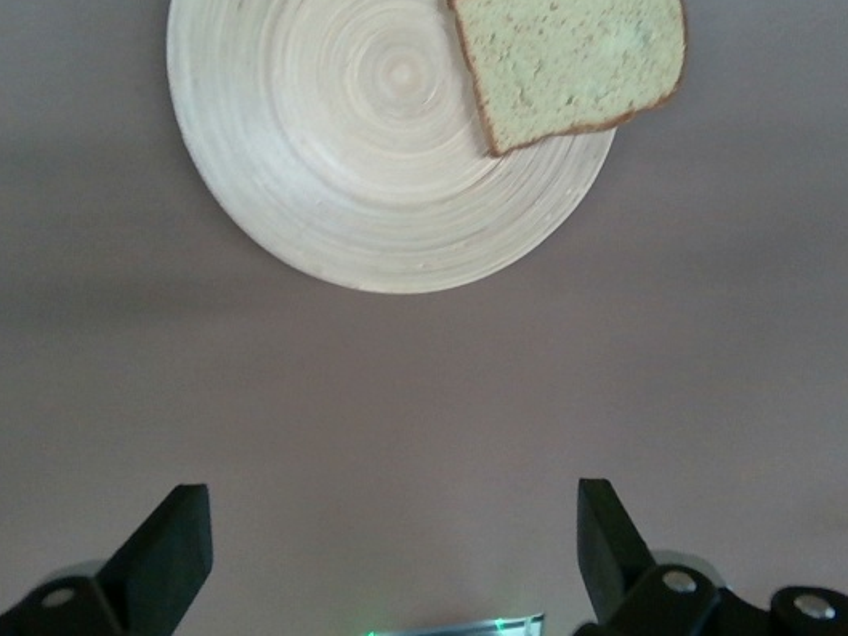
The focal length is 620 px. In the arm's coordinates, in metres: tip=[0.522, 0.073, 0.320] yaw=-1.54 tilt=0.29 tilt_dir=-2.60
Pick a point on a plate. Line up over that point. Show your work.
Plate: pixel (323, 95)
Going straight down, the gripper lands at: (358, 202)
Error right in the picture ~ -0.021 m
Error up in the picture ~ 0.078 m
Picture right, in the arm's axes = (cos(yaw), sin(yaw)) = (cos(-1.54), sin(-1.54)) = (0.031, -1.000)
Picture up, in the arm's axes = (-sin(yaw), cos(yaw)) = (1.000, 0.031)
Move = error right * picture right + error up * picture up = -0.021 * (0.031, -1.000) + 0.078 * (1.000, 0.031) = (0.077, 0.023) m
Target = tip + move = (0.522, 0.073) + (0.077, 0.023) = (0.599, 0.096) m
Length of the move = sqrt(0.077**2 + 0.023**2) = 0.080 m
Lined up to begin with (within 0.02 m)? 0.080 >= 0.02, so no
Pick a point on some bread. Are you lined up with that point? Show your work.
Bread: pixel (576, 44)
Going straight down, the gripper lands at: (358, 202)
Error right in the picture ~ 0.148 m
Error up in the picture ~ 0.108 m
Picture right, in the arm's axes = (cos(yaw), sin(yaw)) = (cos(-1.54), sin(-1.54)) = (0.031, -1.000)
Picture up, in the arm's axes = (-sin(yaw), cos(yaw)) = (1.000, 0.031)
Move = error right * picture right + error up * picture up = 0.148 * (0.031, -1.000) + 0.108 * (1.000, 0.031) = (0.113, -0.145) m
Target = tip + move = (0.522, 0.073) + (0.113, -0.145) = (0.635, -0.072) m
Length of the move = sqrt(0.113**2 + (-0.145)**2) = 0.184 m
Lined up (within 0.02 m)? 0.184 >= 0.02, so no
